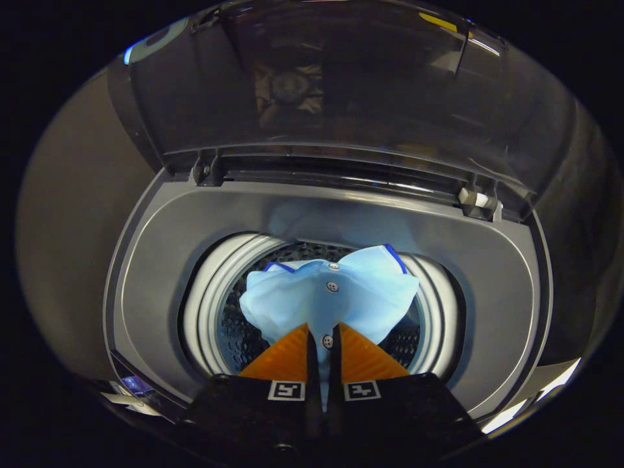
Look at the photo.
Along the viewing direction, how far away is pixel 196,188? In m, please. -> 0.153 meters
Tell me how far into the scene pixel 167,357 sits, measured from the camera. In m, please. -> 0.120 meters
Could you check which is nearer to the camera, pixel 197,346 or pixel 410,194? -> Pixel 410,194
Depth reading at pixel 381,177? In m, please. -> 0.142 meters
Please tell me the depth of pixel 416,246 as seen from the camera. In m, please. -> 0.156 meters
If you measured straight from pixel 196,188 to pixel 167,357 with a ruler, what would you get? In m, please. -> 0.169 meters
